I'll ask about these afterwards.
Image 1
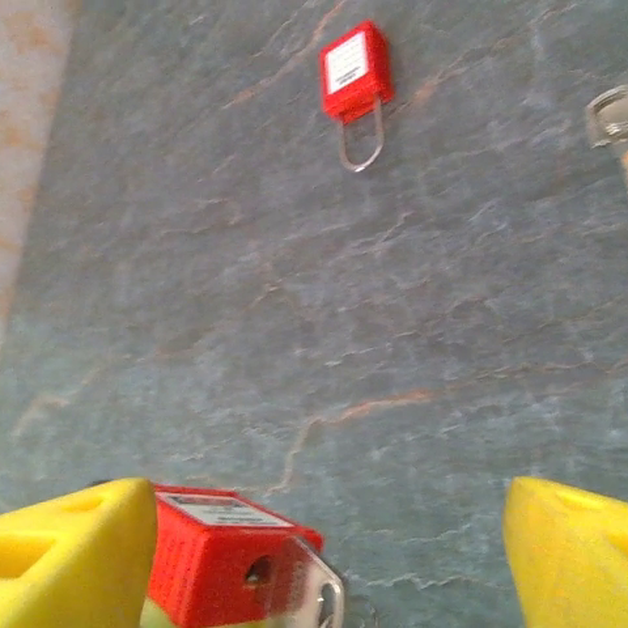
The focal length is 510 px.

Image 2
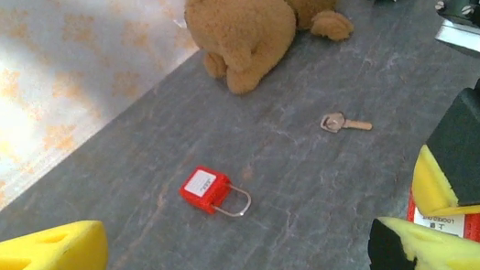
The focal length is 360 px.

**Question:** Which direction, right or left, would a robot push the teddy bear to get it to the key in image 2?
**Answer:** right

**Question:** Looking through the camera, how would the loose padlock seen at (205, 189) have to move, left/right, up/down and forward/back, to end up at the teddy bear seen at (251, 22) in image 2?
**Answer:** right: 5.2 centimeters, up: 19.0 centimeters, forward: 8.3 centimeters

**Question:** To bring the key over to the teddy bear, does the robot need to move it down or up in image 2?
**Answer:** up

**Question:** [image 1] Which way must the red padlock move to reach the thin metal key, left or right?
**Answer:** right

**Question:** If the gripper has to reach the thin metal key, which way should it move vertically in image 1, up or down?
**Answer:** up

